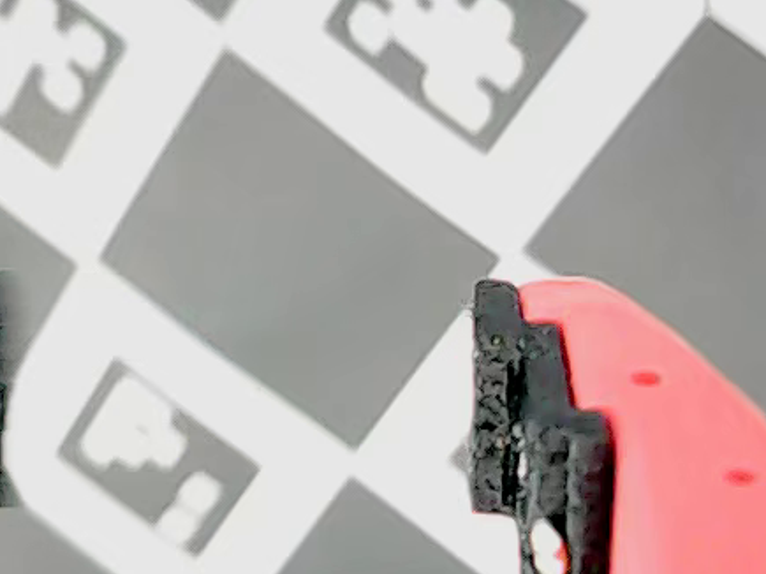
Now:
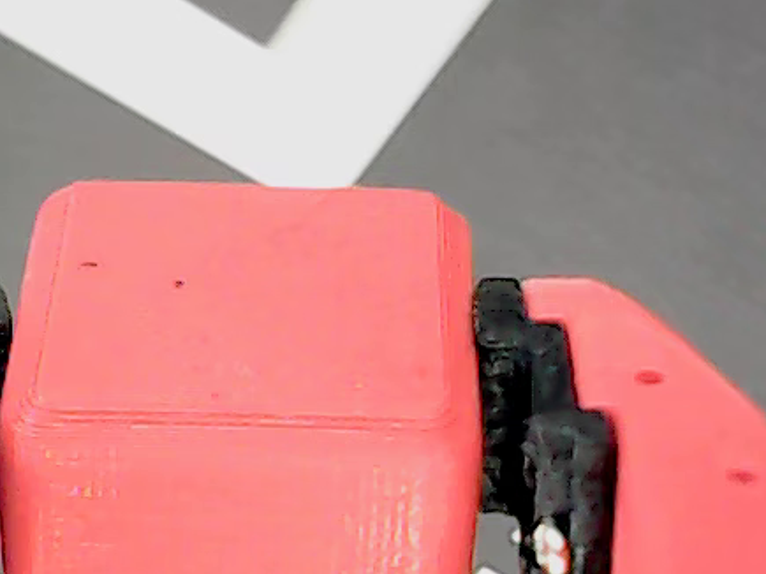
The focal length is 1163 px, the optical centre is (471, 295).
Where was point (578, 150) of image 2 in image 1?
out of view
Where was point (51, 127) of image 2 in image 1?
[665, 249]
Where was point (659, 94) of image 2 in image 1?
out of view
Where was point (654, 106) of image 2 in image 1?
out of view
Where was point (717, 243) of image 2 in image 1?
out of view
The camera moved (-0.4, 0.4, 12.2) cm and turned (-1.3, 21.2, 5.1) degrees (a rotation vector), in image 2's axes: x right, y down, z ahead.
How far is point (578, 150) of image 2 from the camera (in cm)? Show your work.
Match in image 1: out of view, so can't triangulate
Depth by eye ≈ 13.5 cm
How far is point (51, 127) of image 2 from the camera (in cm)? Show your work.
Match in image 1: (665, 249)
Lens distortion: too large to triangulate
Depth by eye ≈ 13.6 cm
